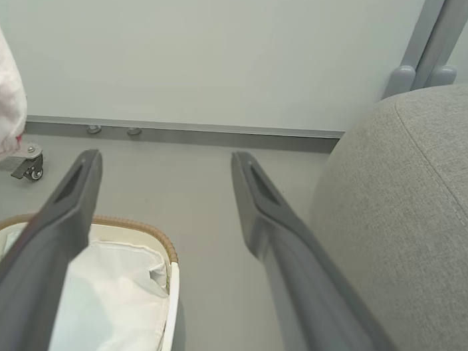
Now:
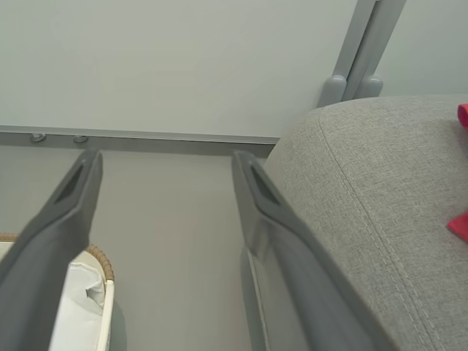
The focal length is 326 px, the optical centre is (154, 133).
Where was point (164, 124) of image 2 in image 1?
[219, 117]
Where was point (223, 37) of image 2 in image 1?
[284, 27]
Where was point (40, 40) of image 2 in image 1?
[101, 34]
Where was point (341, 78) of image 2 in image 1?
[409, 69]
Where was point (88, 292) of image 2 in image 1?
[151, 274]
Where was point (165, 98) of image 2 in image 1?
[220, 90]
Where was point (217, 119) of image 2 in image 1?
[273, 112]
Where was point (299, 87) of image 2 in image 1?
[363, 78]
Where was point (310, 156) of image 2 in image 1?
[387, 143]
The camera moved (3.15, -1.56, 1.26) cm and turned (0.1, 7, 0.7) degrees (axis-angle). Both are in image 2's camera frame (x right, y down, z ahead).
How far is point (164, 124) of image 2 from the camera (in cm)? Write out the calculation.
Match in image 1: (219, 117)
Lens distortion: small
Corrected for the turn = (219, 117) rotated by (-0.1, -7, -0.7) degrees = (178, 117)
Disparity in x = 178 - 164 = 14 px
Pixels from centre = 178 - 154 = 24 px
Depth = (focal length * move right - pixels from centre * move ahead) / disparity = (326 * 3.15 - 24 * 1.26) / 14 = (1026.9 - 30.24) / 14 = 996.66 / 14 = 71.2 cm
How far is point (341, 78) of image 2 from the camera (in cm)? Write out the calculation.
Match in image 1: (409, 69)
Lens distortion: too large to triangulate
Depth by eye: about 60.8 cm
